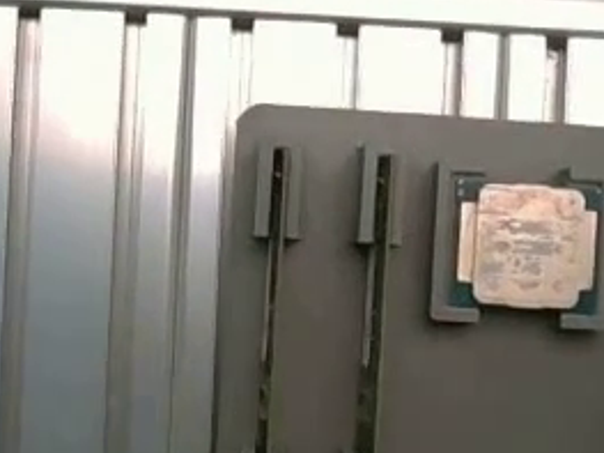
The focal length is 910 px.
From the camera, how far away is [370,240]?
312 millimetres

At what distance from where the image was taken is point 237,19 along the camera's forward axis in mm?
345

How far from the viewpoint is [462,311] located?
32.3 centimetres

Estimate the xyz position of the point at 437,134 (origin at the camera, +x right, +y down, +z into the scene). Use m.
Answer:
(0.050, -0.034, 0.336)

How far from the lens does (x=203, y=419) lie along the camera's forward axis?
334mm

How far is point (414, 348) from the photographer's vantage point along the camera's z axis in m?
0.332

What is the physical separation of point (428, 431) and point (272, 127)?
125 millimetres

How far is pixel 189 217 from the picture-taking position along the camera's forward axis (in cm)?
33.8

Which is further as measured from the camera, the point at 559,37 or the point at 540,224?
the point at 559,37

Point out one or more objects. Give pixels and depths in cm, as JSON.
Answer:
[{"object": "silver processor chip", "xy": [524, 242], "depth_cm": 32.2}]

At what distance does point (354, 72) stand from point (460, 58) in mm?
41

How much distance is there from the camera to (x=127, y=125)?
343mm

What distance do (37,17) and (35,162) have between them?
0.183 ft

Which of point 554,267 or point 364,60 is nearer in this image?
point 554,267

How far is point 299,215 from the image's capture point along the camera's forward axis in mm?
311

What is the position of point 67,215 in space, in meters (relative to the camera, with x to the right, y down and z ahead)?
(-0.087, -0.004, 0.336)

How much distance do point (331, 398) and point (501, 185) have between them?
9.8 cm
